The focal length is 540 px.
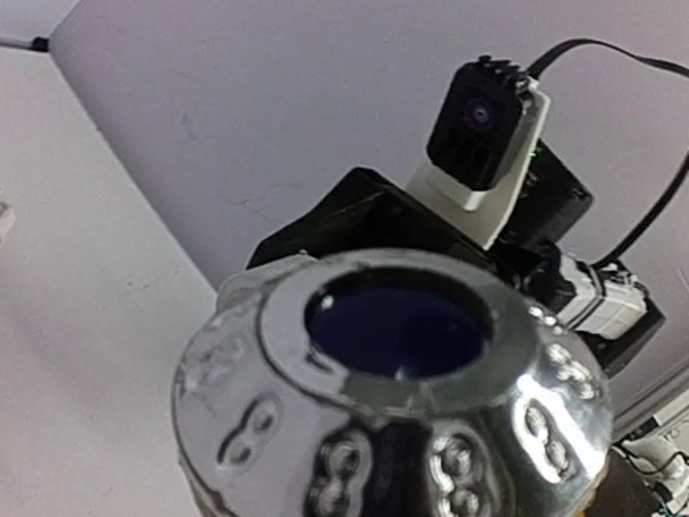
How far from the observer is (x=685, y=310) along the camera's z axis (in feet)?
2.23

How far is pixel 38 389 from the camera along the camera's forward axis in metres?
0.41

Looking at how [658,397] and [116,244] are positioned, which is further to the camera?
[658,397]

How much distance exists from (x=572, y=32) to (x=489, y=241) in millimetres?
530

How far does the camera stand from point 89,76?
2.510ft

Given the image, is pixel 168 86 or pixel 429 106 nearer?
pixel 429 106

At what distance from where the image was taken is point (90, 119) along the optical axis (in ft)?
2.44

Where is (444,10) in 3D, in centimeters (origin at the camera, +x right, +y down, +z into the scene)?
(13.1, -33.0, 65.6)

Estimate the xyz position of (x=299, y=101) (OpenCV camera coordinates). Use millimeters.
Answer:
(-64, -215, 720)

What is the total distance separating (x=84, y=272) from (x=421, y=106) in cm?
46.9

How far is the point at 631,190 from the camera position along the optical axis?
0.66 metres

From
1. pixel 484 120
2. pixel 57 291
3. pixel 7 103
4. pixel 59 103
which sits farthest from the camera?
pixel 59 103

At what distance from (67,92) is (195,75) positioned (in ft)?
0.68

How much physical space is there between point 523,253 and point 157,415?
0.40 m

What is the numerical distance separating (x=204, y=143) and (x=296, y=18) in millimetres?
222

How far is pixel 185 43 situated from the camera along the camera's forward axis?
2.398ft

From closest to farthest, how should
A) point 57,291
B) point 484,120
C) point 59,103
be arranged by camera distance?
point 484,120 < point 57,291 < point 59,103

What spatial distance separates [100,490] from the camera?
39.8 centimetres

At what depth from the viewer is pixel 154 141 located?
769 mm

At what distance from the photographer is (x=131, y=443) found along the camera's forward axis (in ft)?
1.52

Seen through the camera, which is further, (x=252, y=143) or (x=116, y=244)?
(x=252, y=143)

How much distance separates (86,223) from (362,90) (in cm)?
39.8

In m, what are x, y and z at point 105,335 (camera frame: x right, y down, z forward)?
(-0.250, 0.083, 0.523)
